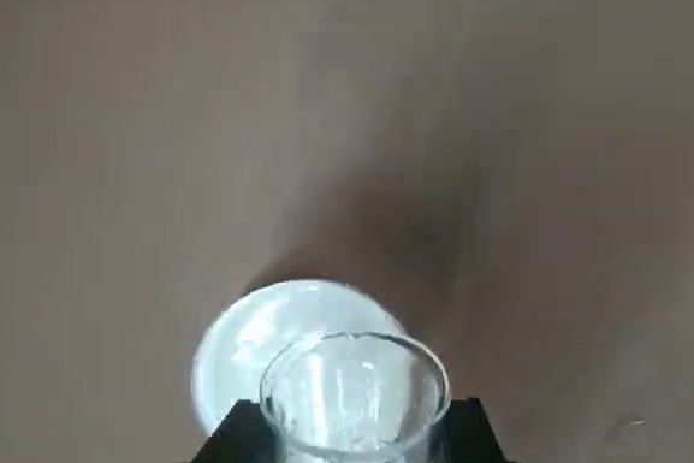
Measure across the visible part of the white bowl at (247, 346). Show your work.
Real size: about 10.4 cm
Edge pixels: (191, 383), (363, 294)
Size in the image = sqrt((363 - 191)^2 + (383 - 294)^2) = 194 px
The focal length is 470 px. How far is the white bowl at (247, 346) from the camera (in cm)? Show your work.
Distance from the camera = focal length * real size / size in the image = 470 * 10.4 / 194 = 25.2 cm
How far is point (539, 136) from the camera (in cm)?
28.1
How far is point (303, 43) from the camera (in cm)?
25.8
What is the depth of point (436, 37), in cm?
26.4
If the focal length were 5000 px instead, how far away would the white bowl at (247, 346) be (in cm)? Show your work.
Distance from the camera = focal length * real size / size in the image = 5000 * 10.4 / 194 = 268.0 cm
